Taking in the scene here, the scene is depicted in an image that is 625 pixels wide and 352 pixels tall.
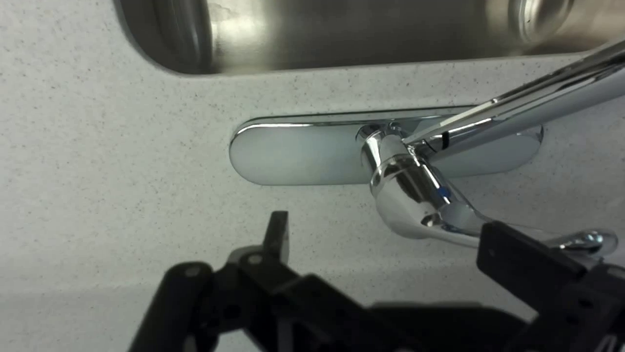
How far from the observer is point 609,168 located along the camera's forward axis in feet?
1.051

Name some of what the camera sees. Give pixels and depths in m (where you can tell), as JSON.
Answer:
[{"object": "lever handle", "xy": [584, 239]}, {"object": "oval base plate", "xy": [292, 156], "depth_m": 0.292}, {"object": "chrome faucet", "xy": [405, 200], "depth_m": 0.208}]

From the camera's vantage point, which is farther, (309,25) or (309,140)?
(309,25)

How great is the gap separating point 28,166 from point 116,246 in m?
0.099

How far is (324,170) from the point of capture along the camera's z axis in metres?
0.299

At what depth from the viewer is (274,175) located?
11.82 inches

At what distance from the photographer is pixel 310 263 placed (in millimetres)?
359

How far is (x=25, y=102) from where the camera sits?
272 mm

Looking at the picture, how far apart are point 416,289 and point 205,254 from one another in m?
0.206

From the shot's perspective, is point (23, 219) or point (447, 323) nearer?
point (447, 323)

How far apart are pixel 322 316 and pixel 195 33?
0.360 m

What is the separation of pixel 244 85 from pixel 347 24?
7.24 inches

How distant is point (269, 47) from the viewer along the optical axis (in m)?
0.401

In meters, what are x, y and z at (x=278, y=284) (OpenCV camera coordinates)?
(-0.010, 0.030, 0.100)

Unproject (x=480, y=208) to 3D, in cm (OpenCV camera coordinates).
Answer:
(15.7, 2.9, 33.7)

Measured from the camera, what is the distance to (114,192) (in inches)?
12.30

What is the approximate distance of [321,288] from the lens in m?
0.094

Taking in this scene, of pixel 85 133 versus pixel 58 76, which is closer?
pixel 58 76
